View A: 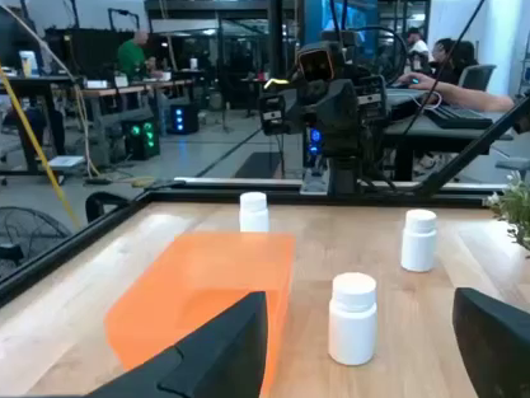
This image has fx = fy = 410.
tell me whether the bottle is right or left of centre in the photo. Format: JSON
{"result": "right"}

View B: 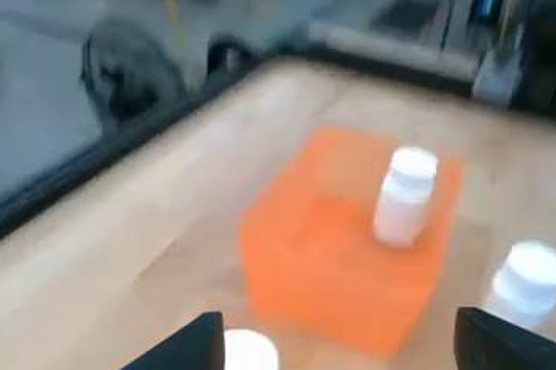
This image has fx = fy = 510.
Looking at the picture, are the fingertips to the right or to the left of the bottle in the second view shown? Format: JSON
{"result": "left"}

